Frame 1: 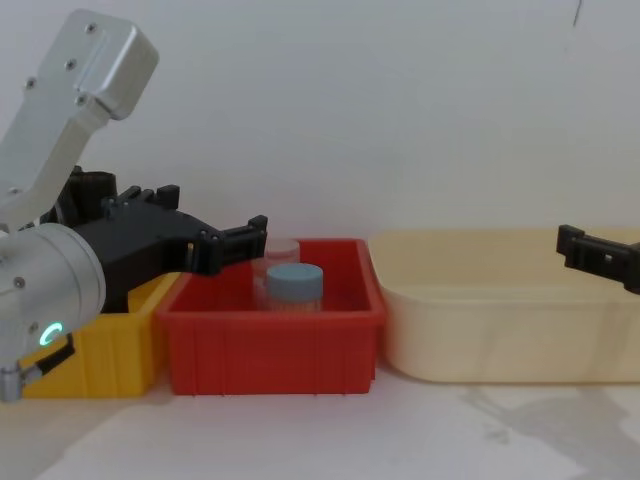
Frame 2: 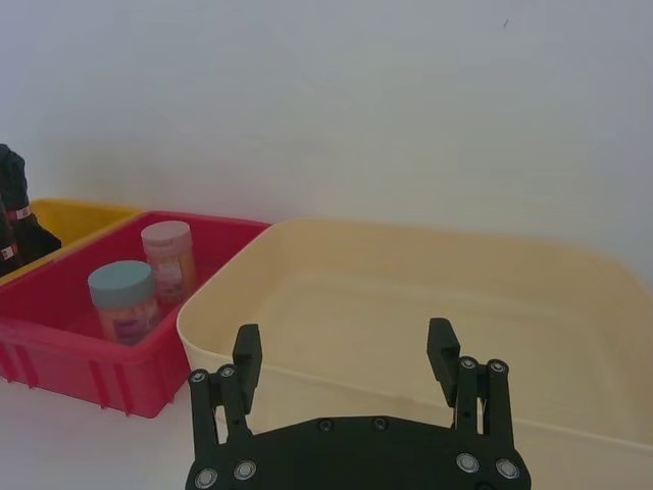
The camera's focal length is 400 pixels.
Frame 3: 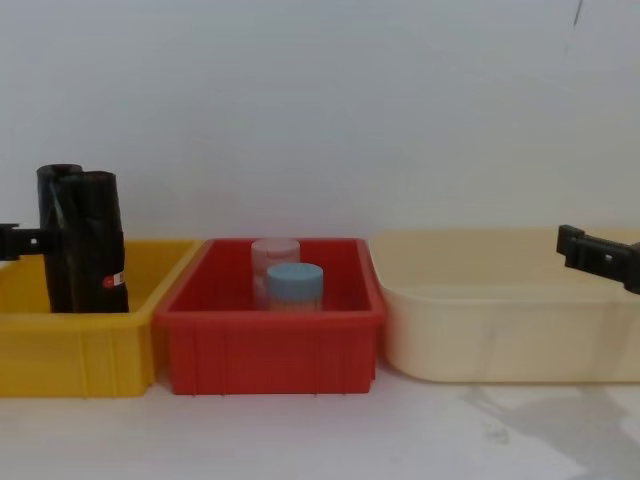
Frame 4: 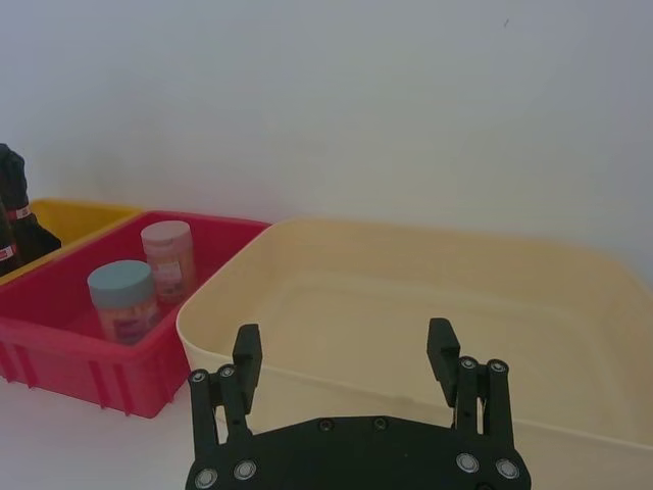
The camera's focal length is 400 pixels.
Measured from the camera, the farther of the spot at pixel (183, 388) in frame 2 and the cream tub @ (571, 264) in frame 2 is the cream tub @ (571, 264) in frame 2.
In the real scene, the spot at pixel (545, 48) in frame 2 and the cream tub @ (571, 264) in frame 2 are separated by eight inches, point to point.
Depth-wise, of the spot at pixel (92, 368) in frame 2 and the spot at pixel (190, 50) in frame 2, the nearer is the spot at pixel (92, 368) in frame 2.
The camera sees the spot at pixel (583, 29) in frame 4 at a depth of thirteen inches.
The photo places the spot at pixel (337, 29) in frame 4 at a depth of fifteen inches.
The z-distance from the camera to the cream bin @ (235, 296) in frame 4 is fifteen inches.
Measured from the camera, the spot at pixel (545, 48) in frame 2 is fourteen inches away.
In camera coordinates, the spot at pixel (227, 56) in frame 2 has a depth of seventeen inches.
